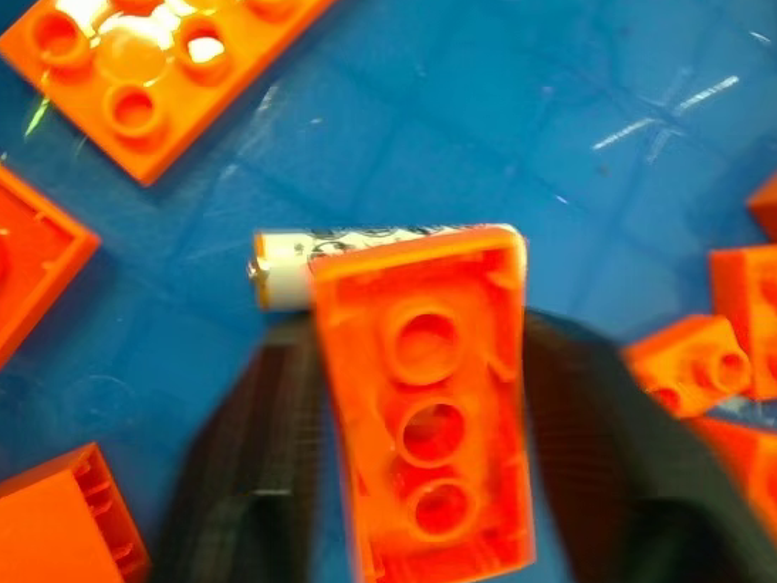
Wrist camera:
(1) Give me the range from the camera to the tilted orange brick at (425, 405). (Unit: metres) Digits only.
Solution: 0.090
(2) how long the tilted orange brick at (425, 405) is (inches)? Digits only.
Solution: 2.3
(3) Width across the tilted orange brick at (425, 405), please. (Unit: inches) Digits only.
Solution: 1.2
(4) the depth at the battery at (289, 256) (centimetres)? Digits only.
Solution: 9.6
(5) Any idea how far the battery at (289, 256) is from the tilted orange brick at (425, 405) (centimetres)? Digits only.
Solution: 3.4
